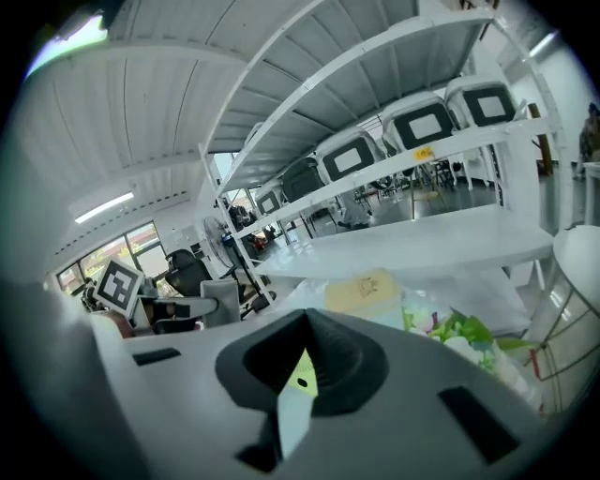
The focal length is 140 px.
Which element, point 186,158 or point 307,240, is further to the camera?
point 186,158

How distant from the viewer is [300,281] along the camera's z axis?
6.739 ft

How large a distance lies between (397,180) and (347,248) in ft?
13.918

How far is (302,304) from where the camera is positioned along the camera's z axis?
129.8 centimetres

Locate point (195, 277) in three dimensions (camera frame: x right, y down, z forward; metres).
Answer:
(-0.968, 0.345, 1.030)

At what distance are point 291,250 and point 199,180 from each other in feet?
10.068

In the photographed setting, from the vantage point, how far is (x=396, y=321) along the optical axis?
0.284 meters

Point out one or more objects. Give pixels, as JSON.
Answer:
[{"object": "fan", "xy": [301, 376]}]

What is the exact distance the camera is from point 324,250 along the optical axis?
102.6cm

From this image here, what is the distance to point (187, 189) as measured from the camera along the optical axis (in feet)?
10.310

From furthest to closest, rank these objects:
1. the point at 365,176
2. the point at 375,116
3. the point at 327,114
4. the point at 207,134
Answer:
the point at 207,134 > the point at 375,116 > the point at 327,114 > the point at 365,176

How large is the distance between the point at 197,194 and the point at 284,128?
3.779 meters

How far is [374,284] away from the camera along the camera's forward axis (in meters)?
0.393

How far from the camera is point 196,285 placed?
1051 mm

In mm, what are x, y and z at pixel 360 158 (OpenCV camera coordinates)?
(258, -374, 597)

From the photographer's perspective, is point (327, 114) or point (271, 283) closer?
point (327, 114)

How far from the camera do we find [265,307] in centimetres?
179.9

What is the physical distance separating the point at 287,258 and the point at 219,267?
289.3 centimetres
